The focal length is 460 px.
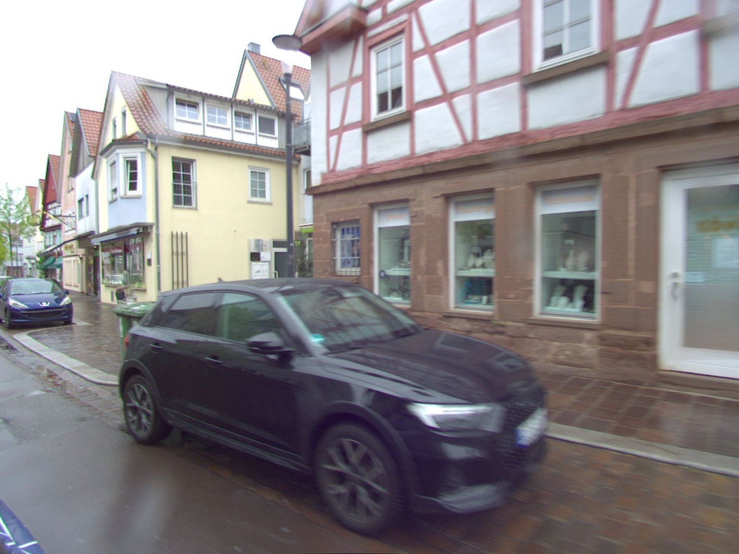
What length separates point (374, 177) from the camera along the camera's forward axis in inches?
312

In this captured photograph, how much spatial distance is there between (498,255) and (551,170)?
1.33 m

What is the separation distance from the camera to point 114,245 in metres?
22.0

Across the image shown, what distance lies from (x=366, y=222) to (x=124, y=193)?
44.1 feet

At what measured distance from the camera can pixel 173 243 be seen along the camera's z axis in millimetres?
17331

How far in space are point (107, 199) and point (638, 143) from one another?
23382 millimetres

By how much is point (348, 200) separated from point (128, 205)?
12.6 metres

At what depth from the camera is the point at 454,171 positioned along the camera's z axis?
6910 millimetres

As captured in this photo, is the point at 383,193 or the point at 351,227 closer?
the point at 383,193

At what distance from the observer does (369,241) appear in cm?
817

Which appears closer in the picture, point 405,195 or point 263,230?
point 405,195

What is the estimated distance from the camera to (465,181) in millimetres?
6808

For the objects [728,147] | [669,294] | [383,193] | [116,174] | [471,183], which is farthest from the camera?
[116,174]

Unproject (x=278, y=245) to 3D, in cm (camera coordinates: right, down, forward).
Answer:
(-405, -135, 2028)

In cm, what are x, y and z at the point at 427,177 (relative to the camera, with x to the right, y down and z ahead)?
(90, -152, 725)

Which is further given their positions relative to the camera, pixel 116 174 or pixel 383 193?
pixel 116 174

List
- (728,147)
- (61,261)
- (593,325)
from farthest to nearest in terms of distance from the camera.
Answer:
(61,261), (593,325), (728,147)

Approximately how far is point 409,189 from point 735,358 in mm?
4622

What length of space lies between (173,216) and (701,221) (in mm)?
16512

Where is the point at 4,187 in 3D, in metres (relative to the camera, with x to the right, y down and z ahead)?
(-21.47, -5.14, 26.42)

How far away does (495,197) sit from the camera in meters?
6.68

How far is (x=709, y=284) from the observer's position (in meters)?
4.98

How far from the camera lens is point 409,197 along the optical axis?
751cm
